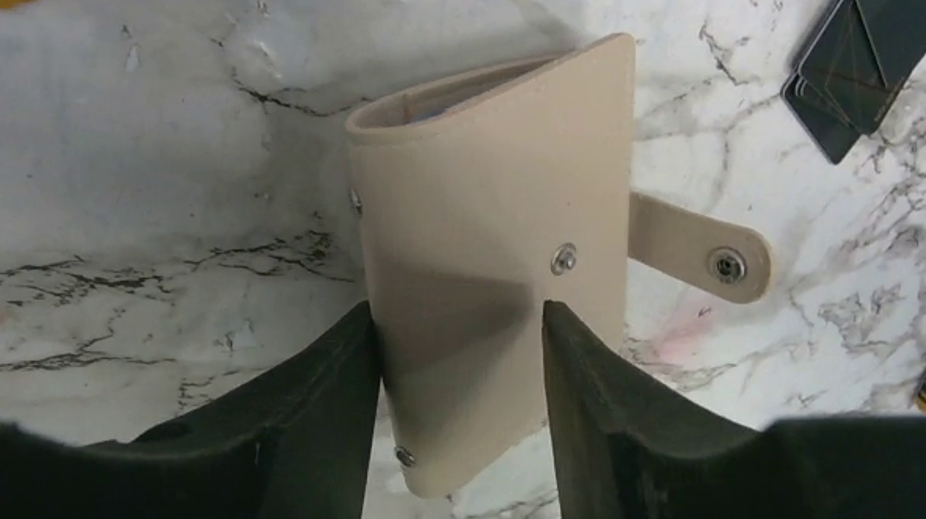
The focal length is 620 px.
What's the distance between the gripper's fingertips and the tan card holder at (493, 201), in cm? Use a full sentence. The Euclidean distance from the gripper fingertips to the tan card holder at (493, 201) is 3.6cm.
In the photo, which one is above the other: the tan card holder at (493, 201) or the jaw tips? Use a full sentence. In the photo, the tan card holder at (493, 201) is above the jaw tips.
